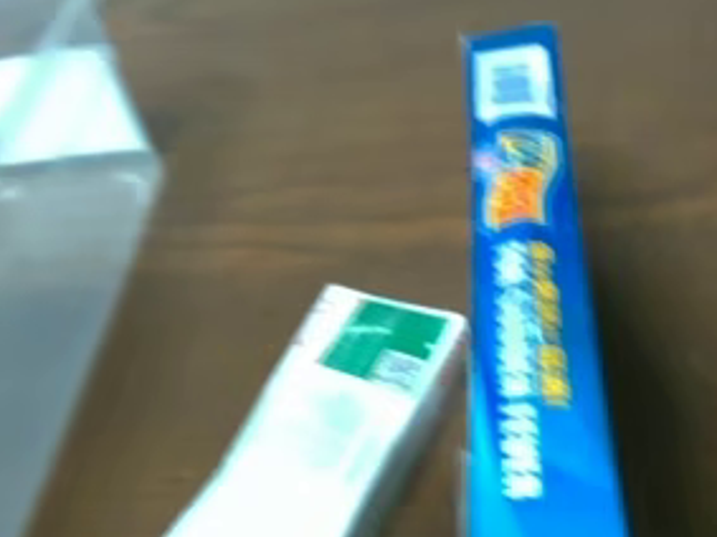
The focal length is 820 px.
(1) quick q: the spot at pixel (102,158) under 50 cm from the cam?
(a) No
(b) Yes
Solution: (b) Yes
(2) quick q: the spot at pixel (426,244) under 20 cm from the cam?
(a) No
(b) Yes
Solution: (a) No
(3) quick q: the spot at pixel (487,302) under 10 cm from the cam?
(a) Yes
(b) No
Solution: (b) No
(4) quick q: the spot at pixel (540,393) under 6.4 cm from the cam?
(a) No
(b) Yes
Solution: (a) No
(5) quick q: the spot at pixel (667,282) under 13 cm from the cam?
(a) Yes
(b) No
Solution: (b) No
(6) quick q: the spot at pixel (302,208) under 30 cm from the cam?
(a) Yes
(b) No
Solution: (b) No
